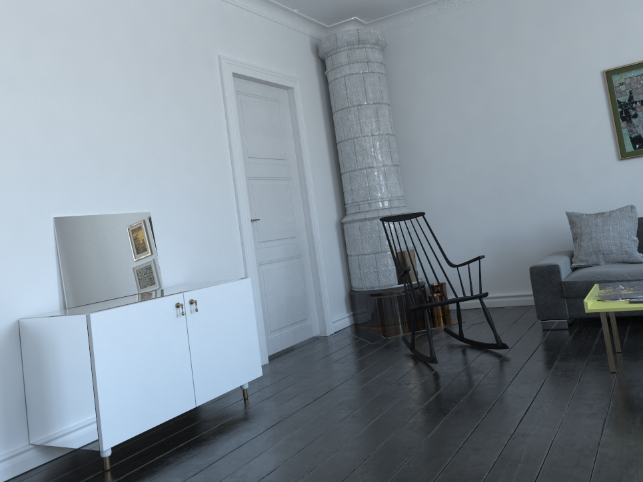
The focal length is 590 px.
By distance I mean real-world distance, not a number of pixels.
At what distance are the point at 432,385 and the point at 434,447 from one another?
3.05 feet

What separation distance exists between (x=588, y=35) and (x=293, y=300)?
356 centimetres

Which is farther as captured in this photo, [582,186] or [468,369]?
[582,186]

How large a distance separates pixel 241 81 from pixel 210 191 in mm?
1144

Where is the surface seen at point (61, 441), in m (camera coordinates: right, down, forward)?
(-1.23, 0.94, 2.92)

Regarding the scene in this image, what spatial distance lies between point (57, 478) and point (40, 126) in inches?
70.8

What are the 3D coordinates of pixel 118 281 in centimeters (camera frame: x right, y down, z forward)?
(-120, 24, 355)

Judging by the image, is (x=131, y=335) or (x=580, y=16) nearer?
(x=131, y=335)

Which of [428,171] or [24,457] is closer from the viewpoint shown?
[24,457]

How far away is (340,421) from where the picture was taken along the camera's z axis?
3088 millimetres

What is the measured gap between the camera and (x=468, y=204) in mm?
5824

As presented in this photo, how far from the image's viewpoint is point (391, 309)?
221 inches

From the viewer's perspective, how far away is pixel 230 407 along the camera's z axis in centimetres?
362

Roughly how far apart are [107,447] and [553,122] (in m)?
4.51

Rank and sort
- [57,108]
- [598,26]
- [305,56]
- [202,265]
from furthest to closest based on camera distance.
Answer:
[305,56]
[598,26]
[202,265]
[57,108]

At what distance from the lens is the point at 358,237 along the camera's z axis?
5.72 metres

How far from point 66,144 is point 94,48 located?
0.68 meters

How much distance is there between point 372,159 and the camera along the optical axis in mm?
5677

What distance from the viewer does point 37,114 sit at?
321 centimetres

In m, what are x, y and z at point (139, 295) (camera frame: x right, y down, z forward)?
(-1.87, 0.56, 6.15)

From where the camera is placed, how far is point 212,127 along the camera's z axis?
14.6 ft

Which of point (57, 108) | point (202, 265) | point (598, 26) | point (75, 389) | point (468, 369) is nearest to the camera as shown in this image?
point (75, 389)

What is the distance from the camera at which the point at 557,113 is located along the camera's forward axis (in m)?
5.32
